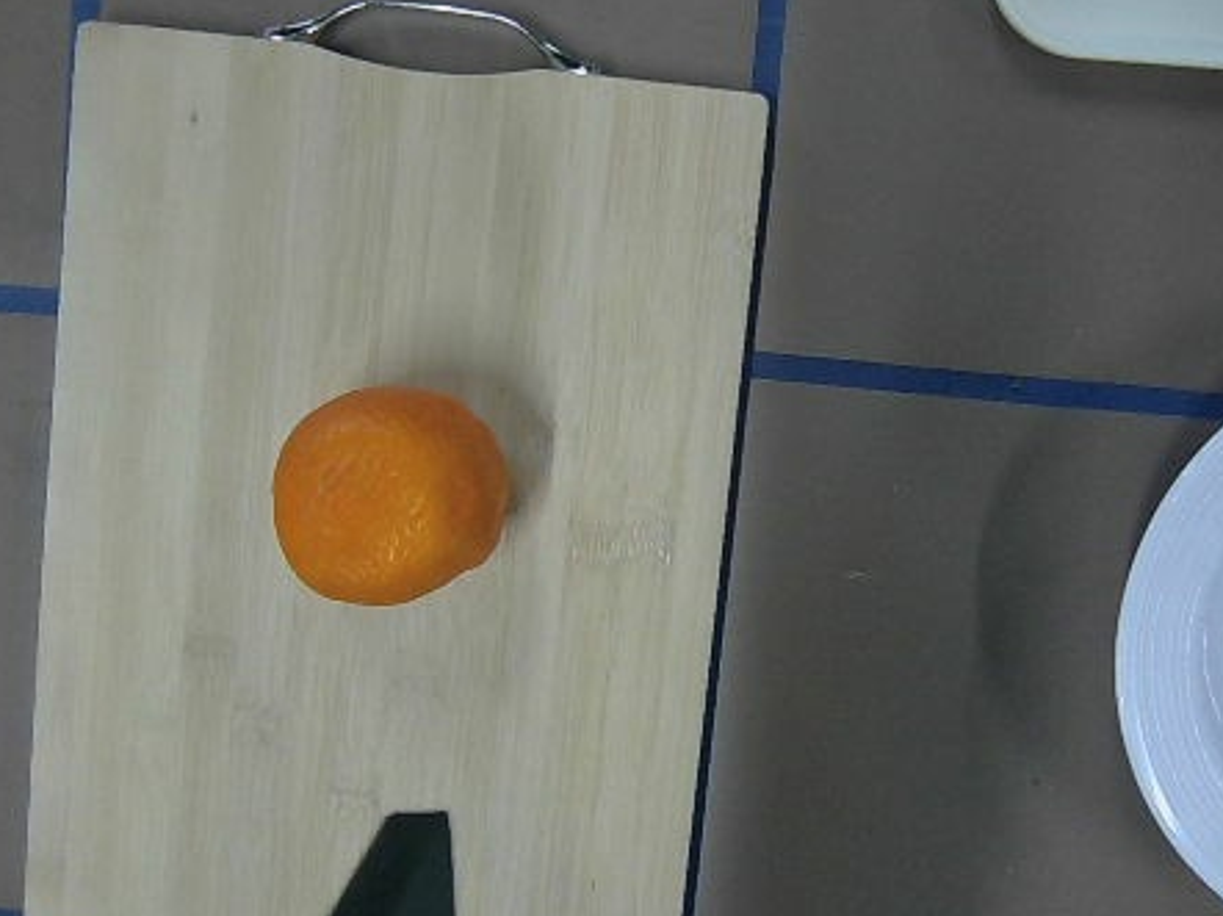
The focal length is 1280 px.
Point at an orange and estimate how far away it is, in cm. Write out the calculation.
Position in the image: (388, 477)
Opposite edges: (275, 496), (507, 496)
Apparent size = 507 - 275 = 232 px
True size ≈ 7.4 cm
Distance = focal length × true size / apparent size = 1280 × 7.4 / 232 = 40.8 cm
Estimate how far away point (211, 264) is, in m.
0.46
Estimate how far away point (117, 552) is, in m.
0.47
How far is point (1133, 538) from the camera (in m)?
0.47
